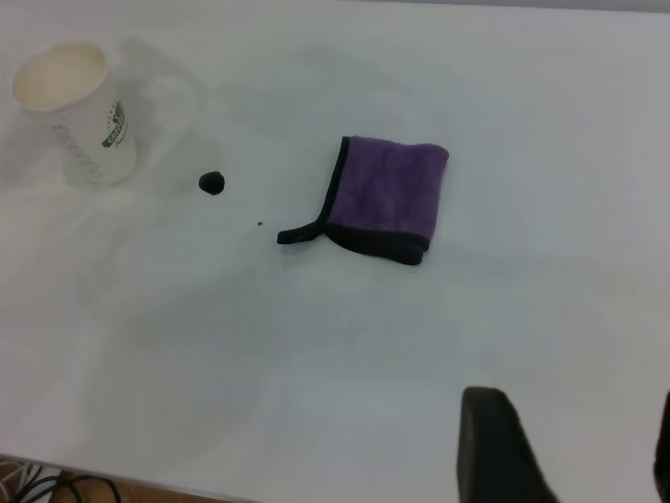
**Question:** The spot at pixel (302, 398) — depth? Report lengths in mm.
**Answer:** roughly 504 millimeters

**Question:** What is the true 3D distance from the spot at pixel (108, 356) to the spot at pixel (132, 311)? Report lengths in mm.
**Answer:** roughly 44 millimeters

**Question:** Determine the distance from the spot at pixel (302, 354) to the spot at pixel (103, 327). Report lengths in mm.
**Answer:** roughly 179 millimeters

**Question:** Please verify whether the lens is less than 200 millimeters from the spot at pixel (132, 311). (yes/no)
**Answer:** no

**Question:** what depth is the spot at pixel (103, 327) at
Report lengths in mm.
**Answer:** roughly 558 millimeters

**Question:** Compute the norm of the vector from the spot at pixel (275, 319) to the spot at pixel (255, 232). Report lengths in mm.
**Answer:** roughly 96 millimeters

